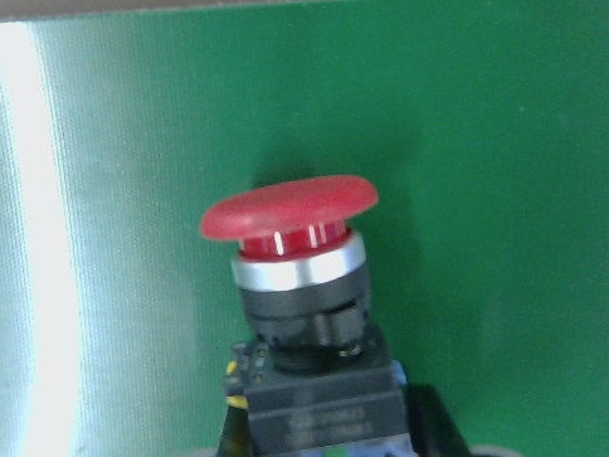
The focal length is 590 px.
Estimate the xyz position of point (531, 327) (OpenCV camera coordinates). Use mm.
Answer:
(61, 27, 160)

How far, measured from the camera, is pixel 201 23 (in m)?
0.145

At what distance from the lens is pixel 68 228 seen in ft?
0.512

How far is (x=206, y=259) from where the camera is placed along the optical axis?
0.158 meters

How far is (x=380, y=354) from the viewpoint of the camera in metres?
0.134

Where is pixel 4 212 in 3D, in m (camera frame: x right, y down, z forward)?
(-0.081, -0.004, 0.155)

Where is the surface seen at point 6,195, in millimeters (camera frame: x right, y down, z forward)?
(-80, -9, 155)

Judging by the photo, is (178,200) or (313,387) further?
(178,200)

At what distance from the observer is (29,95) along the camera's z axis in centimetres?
15.0

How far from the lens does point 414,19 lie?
0.145 metres

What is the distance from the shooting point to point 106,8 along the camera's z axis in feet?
0.695

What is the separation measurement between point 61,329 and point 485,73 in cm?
13.2

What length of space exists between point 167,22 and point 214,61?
0.59 inches

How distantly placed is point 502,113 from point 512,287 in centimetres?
4.6

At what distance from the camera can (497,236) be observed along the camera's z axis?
0.156 metres

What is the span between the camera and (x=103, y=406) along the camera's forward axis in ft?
0.537

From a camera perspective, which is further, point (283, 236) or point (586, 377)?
point (586, 377)

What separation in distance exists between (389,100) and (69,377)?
0.115 m

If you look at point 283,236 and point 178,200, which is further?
point 178,200

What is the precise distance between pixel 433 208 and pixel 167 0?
0.128m

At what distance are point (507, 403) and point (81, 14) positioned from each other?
19.4 centimetres
